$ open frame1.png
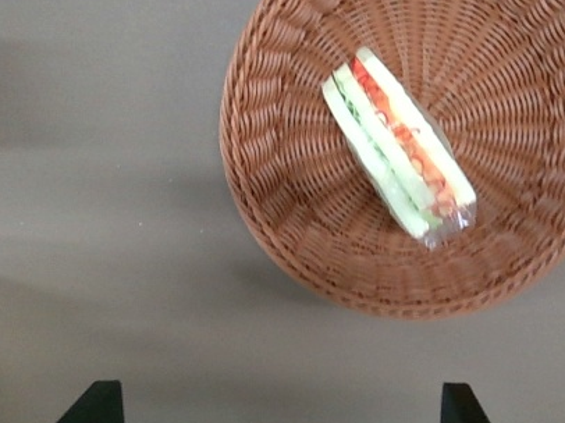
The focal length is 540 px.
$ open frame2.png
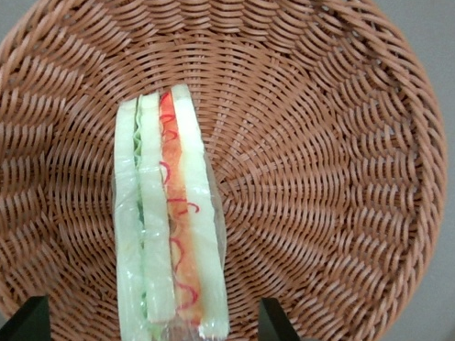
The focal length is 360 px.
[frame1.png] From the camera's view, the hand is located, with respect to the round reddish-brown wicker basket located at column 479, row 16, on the left.
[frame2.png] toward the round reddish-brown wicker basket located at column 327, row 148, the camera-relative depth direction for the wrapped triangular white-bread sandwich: farther
